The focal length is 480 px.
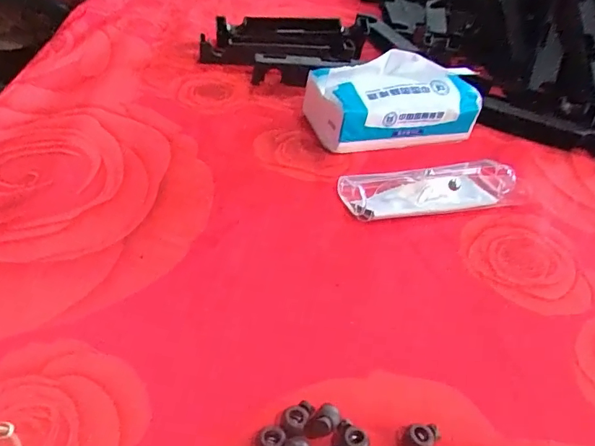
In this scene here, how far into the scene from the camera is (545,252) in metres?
0.373

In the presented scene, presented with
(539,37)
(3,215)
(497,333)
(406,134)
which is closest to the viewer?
(497,333)

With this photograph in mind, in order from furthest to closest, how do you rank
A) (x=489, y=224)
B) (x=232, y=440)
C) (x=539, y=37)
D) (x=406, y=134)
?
(x=539, y=37) > (x=406, y=134) > (x=489, y=224) > (x=232, y=440)

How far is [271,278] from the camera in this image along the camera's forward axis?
0.337 m

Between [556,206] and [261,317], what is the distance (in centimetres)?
28.3

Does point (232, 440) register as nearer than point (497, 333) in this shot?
Yes

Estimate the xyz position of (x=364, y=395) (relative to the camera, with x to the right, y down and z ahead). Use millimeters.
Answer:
(37, 97, 269)

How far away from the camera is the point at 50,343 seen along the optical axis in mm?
274

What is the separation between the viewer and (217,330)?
0.300 m

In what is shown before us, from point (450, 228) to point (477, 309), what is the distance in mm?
84

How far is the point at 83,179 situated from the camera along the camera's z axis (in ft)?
1.281

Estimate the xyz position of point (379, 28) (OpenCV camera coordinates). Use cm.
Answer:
(11.4, -27.0, 66.3)

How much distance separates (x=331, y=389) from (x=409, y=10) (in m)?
0.696

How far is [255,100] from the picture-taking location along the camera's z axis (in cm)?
53.1

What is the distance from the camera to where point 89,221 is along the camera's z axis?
0.353 meters

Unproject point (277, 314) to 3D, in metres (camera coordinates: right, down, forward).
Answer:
(-0.013, 0.059, 0.312)

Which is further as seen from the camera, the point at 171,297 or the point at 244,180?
the point at 244,180

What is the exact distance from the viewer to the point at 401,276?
13.29 inches

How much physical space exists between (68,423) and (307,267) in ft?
0.575

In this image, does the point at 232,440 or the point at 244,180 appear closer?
the point at 232,440

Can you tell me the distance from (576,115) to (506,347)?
1.097 feet

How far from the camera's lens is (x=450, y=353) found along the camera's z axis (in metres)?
0.292

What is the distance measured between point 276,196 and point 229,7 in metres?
0.466
